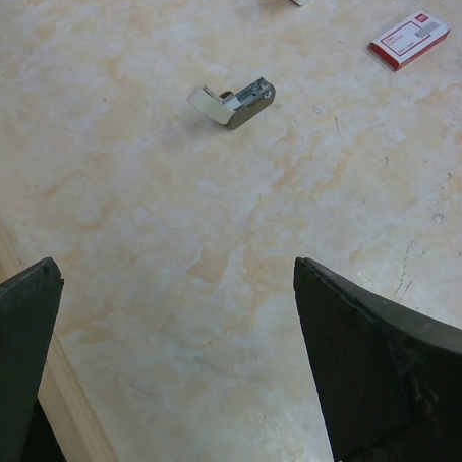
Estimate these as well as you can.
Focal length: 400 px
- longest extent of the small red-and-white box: 7.3 centimetres
